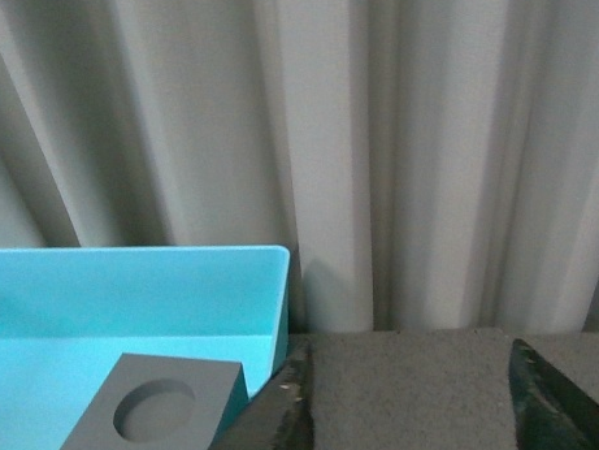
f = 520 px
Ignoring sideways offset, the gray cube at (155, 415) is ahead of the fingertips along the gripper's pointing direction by 15.9 centimetres.
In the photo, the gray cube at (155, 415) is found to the left of the gripper.
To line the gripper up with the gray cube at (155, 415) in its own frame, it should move 14.4 centimetres left and 20.3 centimetres down.
